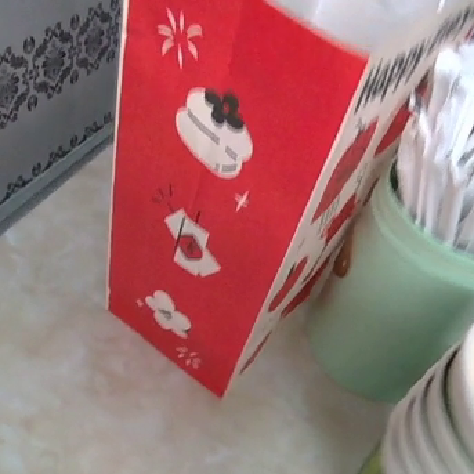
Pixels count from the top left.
Query: What's the vertical misalignment between the gripper heading and the paper bag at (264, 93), seen in the wrist cam?
Result: Up 0.029 metres.
Query: how much to nudge the hand left or right for the paper bag
Result: Right 0.006 metres.
Query: Is the paper bag beyond where the jaws end up after a 0.22 metres advance along their pointing direction?
Result: No.
